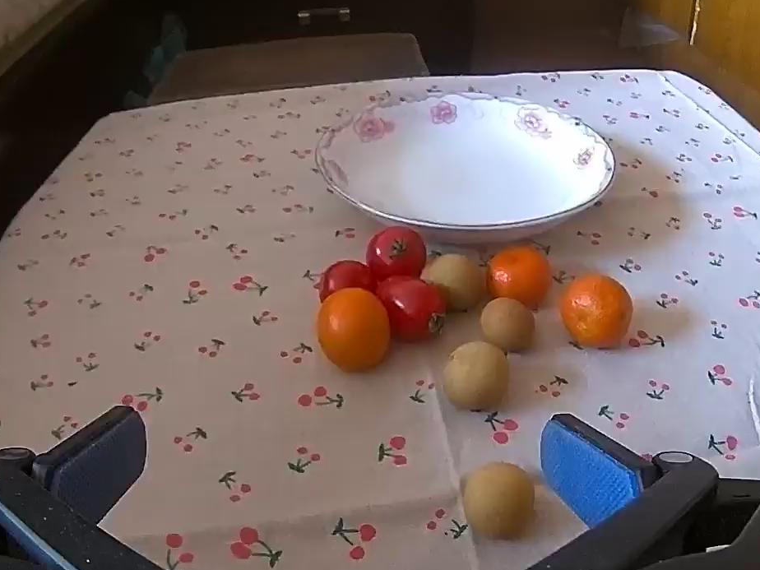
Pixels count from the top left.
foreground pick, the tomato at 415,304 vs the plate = tomato
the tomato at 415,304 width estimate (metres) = 0.028
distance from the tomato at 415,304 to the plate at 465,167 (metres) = 0.161
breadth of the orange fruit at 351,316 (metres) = 0.032
